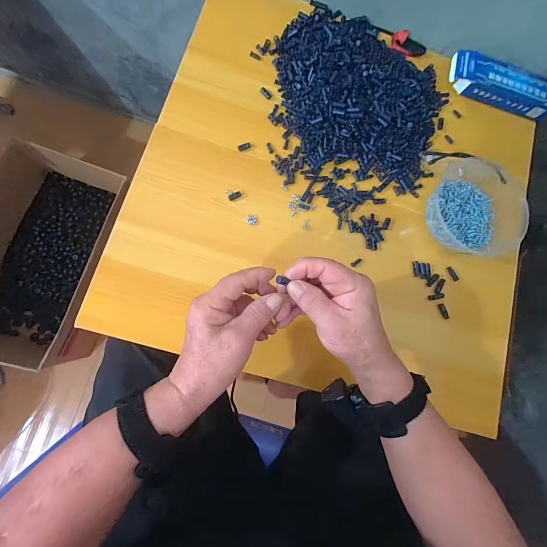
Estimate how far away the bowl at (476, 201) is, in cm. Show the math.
Edges: (424, 209), (528, 209)
True size across the view ≈ 15.4 cm
Size in the image = 528 − 424 = 104 px
Focal length ≈ 290 px
Depth = focal length × true size ÷ size in the image = 290 × 15.4 ÷ 104 = 42.9 cm
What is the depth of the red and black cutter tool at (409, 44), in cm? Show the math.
Edges: (394, 32), (419, 56)
True size across the view ≈ 5.7 cm
Size in the image = √((419 − 394)² + (56 − 32)²) = 35 px
Depth = focal length × true size ÷ size in the image = 290 × 5.7 ÷ 35 = 47.2 cm
